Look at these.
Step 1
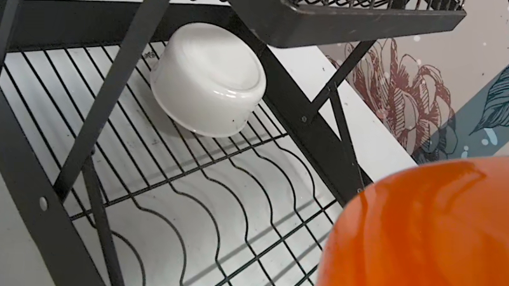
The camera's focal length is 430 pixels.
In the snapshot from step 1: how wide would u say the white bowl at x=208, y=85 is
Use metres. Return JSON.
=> {"answer_m": 0.099}
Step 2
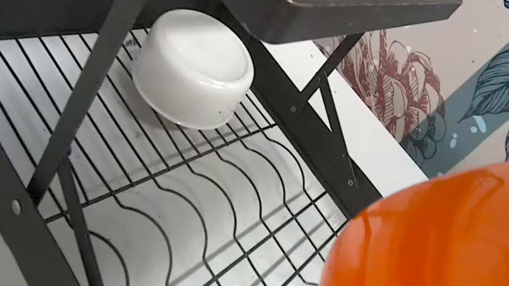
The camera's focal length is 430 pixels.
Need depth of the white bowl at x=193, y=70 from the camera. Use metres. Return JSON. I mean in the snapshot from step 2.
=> {"answer_m": 0.371}
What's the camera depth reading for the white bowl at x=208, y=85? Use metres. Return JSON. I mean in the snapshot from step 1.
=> {"answer_m": 0.386}
